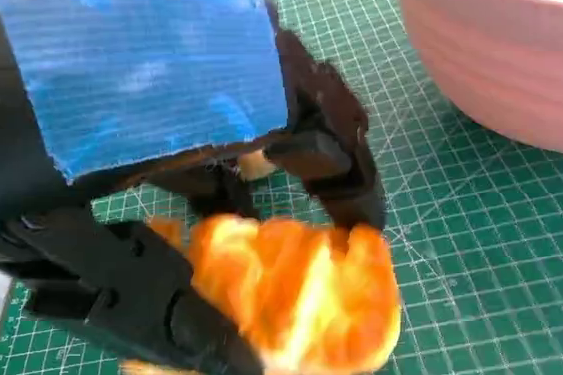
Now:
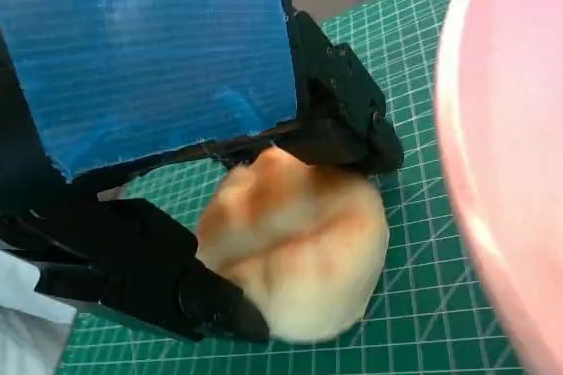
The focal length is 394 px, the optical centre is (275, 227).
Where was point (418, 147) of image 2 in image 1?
[333, 46]
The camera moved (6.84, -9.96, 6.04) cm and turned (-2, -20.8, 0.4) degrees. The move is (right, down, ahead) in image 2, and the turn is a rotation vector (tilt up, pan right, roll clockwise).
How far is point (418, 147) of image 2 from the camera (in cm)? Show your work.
Same point in image 1: (333, 46)
Lens distortion: small
Corrected for the turn = (333, 46) rotated by (2, 20.8, -0.4) degrees = (496, 2)
Parallax in y = 2 − 147 = -145 px
Pixels from centre = 2 − 227 = -225 px
Depth = (focal length × move down − pixels from centre × move ahead) / parallax = (394 × (-9.96) − (-225) × 6.04) / (-145) = (-3924.24 − (-1359)) / (-145) = -2565.24 / (-145) = 17.7 cm
